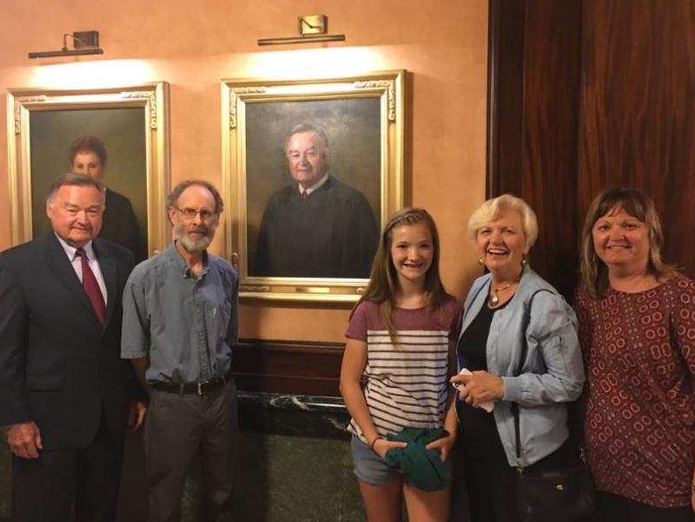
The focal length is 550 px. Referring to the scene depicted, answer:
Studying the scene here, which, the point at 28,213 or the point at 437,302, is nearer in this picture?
the point at 437,302

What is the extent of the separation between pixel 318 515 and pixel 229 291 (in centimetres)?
126

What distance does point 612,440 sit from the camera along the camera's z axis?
6.23ft

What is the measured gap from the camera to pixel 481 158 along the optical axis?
2.73 m

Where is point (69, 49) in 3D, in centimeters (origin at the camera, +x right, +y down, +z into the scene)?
(-157, -119, 310)

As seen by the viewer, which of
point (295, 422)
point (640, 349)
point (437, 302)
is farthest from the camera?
point (295, 422)

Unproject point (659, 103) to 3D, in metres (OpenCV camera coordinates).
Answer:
(1.35, -0.68, 2.37)

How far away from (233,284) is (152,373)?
1.84 ft

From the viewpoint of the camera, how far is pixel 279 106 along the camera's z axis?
289 centimetres

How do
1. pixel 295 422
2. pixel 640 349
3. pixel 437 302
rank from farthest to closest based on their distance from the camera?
pixel 295 422, pixel 437 302, pixel 640 349

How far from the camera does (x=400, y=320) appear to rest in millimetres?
2151

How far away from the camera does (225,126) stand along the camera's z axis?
9.63ft

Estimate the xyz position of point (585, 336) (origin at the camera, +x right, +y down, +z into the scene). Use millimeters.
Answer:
(894, 285, 2071)

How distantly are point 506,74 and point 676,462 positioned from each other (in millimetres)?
1719

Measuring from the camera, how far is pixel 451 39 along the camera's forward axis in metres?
2.72

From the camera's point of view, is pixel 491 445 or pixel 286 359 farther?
pixel 286 359

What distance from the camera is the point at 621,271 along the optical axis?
1.94 m

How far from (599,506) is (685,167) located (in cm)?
144

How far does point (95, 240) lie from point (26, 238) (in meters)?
0.84

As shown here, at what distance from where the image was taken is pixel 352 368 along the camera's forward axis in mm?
2206

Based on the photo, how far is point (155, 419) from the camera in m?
2.46

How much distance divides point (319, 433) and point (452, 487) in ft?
2.35
